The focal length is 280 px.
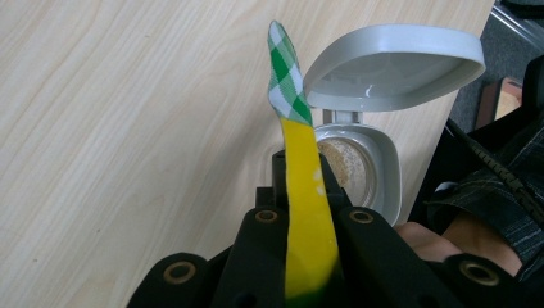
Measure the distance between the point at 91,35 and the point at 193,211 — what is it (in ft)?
0.604

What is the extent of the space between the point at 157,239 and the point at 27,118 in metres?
0.151

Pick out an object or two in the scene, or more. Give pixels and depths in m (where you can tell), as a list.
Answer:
- green checked strip (282, 73)
- small grey tub (359, 170): 0.206 m

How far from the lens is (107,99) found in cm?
24.9

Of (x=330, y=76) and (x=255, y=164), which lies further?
(x=255, y=164)

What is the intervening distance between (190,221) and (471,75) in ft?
0.762

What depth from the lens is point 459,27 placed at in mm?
328

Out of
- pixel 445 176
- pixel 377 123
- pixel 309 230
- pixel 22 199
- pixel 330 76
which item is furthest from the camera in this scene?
pixel 445 176

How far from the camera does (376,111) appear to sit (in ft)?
0.594

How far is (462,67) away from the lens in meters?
0.131

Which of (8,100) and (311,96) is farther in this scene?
(8,100)

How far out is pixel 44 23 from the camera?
0.243m

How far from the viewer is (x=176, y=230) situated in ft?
0.828

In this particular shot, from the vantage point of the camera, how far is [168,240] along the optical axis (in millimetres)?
250

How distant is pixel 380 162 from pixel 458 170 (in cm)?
27.0

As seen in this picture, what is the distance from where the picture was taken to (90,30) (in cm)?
25.0

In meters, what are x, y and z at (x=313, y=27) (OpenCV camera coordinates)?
(0.044, -0.134, 0.293)

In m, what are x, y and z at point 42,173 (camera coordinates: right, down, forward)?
(-0.195, 0.017, 0.235)
